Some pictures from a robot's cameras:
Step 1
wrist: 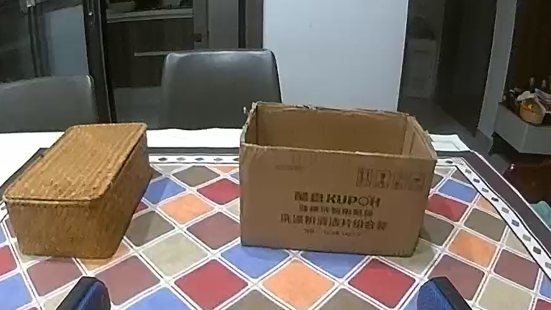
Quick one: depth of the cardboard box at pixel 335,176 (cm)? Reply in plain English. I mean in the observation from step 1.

The depth of the cardboard box at pixel 335,176 is 44.5 centimetres.

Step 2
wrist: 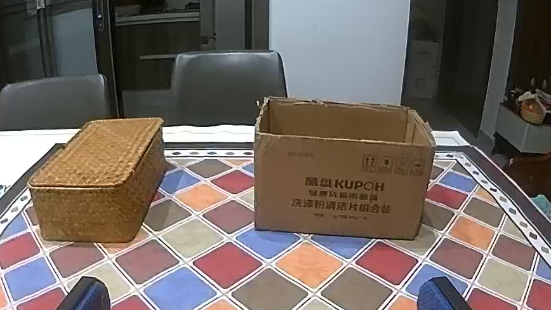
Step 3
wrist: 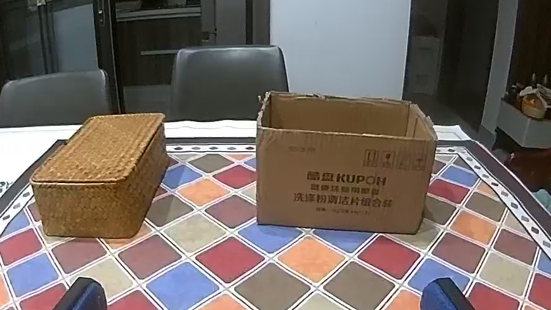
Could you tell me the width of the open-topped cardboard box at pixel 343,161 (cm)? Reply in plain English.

The true width of the open-topped cardboard box at pixel 343,161 is 23.3 centimetres.

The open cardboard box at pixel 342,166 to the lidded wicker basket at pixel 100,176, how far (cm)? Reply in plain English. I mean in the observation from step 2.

The actual distance between the open cardboard box at pixel 342,166 and the lidded wicker basket at pixel 100,176 is close to 32.2 centimetres.

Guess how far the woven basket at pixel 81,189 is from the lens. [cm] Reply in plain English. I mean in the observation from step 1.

In camera coordinates, the woven basket at pixel 81,189 has a depth of 46.4 centimetres.

